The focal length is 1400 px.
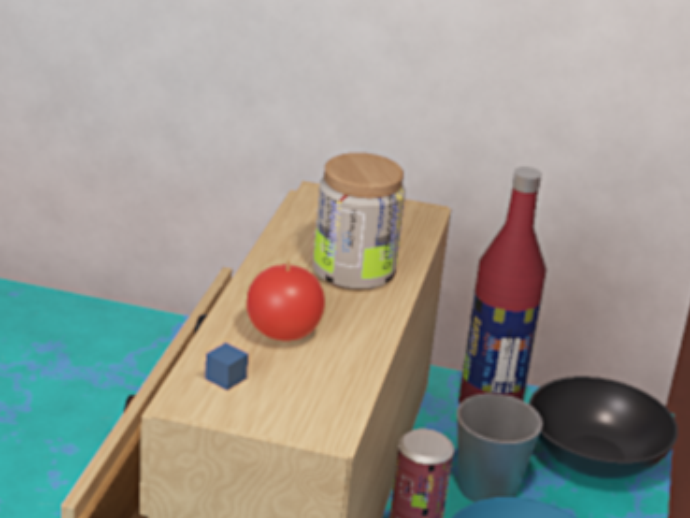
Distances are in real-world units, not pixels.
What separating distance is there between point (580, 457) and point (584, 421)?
0.442 feet

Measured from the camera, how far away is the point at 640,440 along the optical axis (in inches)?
62.52

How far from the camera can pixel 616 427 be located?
1611 millimetres

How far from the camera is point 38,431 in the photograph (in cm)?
152.7

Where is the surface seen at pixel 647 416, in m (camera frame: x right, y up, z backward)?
(0.344, -0.179, -1.597)

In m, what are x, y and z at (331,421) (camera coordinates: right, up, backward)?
(-0.011, -0.138, -1.179)

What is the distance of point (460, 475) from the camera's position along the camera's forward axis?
148.5 centimetres

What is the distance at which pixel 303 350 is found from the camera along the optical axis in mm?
1274

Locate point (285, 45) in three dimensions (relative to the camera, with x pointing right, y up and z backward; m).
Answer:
(-0.080, 0.284, -1.862)

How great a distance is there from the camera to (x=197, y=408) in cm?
117.9

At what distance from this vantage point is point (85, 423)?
154.7 centimetres

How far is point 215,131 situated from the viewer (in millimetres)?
1944

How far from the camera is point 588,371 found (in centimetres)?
197.6
